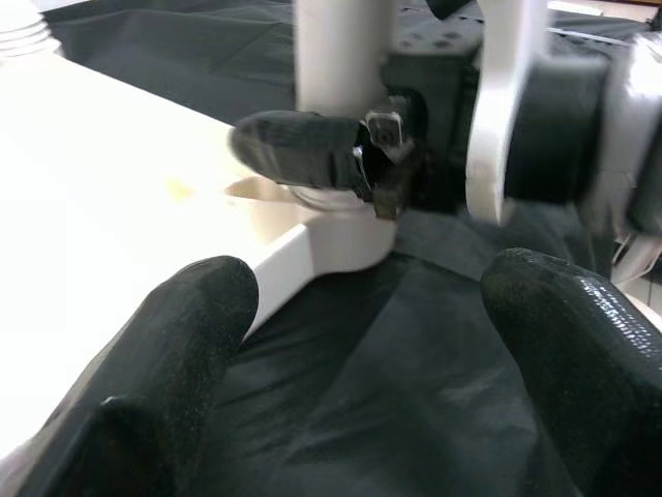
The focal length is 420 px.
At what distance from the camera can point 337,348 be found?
16.1 cm

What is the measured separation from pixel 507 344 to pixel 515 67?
2.69 inches

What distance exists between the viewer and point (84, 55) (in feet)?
1.092

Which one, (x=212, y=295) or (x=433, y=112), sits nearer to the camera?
(x=212, y=295)

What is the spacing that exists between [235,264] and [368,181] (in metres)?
0.055

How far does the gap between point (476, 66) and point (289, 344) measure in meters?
0.115

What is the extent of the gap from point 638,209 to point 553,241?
10.8 centimetres

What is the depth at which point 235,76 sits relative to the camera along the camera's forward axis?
1.051ft

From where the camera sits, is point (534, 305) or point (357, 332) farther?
point (357, 332)

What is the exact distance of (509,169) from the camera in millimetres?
120

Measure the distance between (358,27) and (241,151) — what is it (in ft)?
0.191

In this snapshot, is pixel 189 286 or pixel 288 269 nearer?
pixel 189 286

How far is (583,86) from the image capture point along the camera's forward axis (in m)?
0.107

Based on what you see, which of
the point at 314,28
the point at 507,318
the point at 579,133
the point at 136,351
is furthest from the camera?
the point at 314,28

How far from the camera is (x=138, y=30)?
38.7 cm

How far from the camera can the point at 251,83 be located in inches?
12.24

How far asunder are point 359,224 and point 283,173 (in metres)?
0.040

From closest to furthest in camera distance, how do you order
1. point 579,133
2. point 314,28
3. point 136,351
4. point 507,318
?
1. point 136,351
2. point 507,318
3. point 579,133
4. point 314,28

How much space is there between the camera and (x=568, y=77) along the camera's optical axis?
109 millimetres

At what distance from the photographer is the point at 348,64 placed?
0.147 meters

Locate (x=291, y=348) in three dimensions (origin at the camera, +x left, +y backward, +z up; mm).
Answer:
(16, -161, -39)

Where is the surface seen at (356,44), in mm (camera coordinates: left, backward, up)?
(-8, -143, 70)

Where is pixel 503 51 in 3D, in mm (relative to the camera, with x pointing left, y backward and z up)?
(-43, -105, 50)
